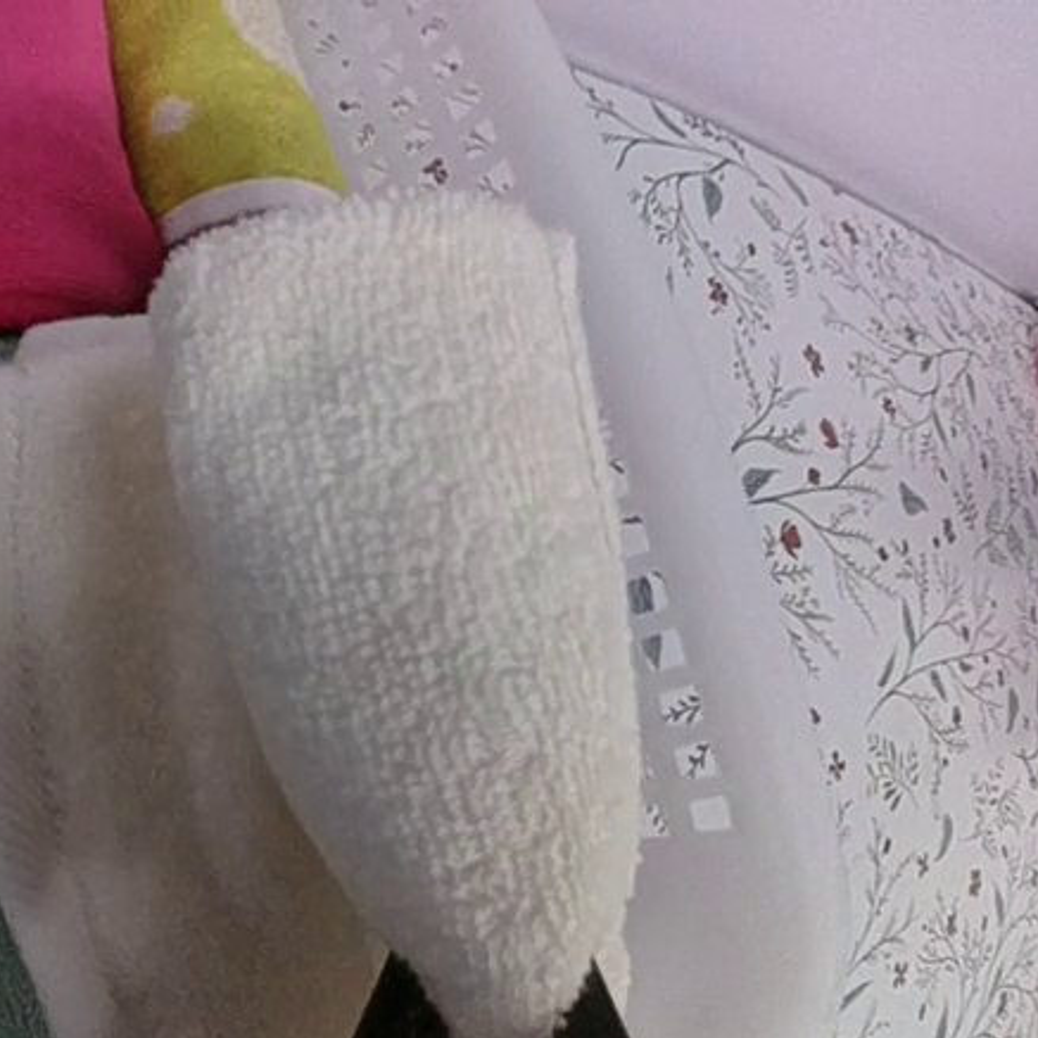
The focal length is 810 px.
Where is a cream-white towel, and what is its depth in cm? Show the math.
Position in the image: (390, 457)
Edges: (240, 685), (625, 621)
Apparent size = √((625 − 240)² + (685 − 621)²) = 390 px
Physical size ≈ 3.6 cm
Distance = focal length × physical size ÷ apparent size = 810 × 3.6 ÷ 390 = 7.5 cm
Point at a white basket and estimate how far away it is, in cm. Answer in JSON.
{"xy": [442, 93], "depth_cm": 14.3}
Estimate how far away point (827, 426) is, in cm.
36.2
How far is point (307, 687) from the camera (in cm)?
6.8
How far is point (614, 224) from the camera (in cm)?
13.5
